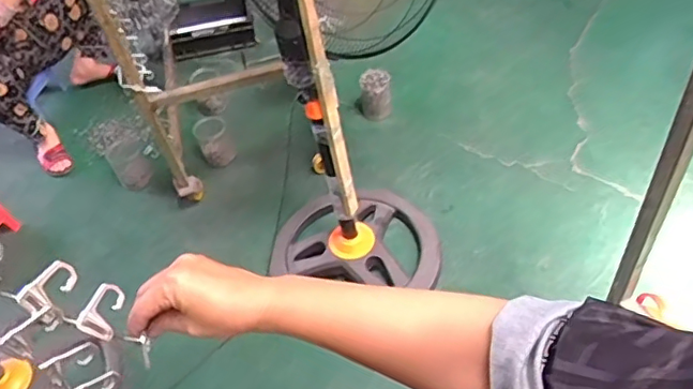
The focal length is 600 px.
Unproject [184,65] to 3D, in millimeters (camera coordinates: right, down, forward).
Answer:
(-659, -524, 2473)

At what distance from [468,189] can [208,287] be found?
146.4 centimetres

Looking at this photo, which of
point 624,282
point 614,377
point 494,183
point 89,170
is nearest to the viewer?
point 614,377

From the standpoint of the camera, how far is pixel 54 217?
2.060 m

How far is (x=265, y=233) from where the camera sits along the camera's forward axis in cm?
196.8

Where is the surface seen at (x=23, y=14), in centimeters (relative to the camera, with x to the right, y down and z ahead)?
(-114.8, -63.8, 216.2)

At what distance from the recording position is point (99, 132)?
2.230m

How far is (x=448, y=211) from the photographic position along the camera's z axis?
1.798 m

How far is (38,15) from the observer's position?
2.203 meters

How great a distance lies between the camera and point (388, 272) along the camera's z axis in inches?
63.59

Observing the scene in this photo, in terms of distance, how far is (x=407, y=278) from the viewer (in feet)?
5.261

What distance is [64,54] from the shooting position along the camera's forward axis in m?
2.350

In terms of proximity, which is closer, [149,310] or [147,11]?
[149,310]

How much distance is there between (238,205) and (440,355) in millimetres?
1586

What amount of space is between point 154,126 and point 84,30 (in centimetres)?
91.3

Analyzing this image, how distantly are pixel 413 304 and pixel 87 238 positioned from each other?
190.3cm

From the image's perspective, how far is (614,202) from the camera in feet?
6.034

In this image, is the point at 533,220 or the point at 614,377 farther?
the point at 533,220

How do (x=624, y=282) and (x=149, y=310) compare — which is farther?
(x=624, y=282)

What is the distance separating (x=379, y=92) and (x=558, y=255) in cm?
79.3

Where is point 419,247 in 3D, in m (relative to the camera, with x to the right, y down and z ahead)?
(0.204, 0.147, 1.680)

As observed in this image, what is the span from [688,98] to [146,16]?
66.84 inches

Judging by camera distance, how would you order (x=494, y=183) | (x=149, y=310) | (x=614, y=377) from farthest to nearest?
(x=494, y=183), (x=149, y=310), (x=614, y=377)
